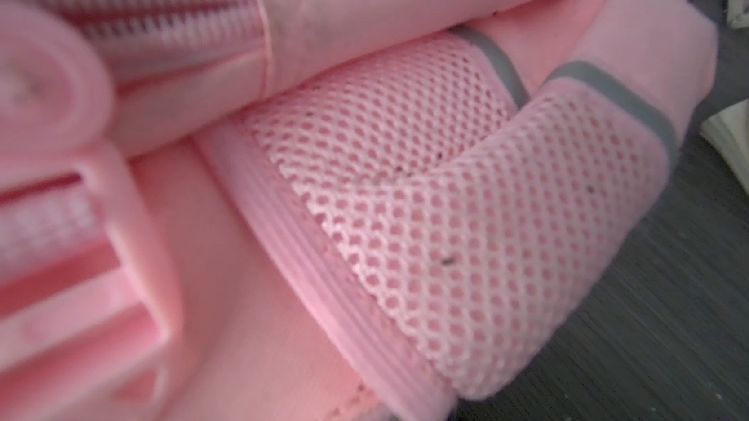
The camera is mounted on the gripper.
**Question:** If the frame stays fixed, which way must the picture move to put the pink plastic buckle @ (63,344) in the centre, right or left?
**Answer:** right

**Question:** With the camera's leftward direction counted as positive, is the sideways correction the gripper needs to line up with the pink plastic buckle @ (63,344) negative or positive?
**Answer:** positive

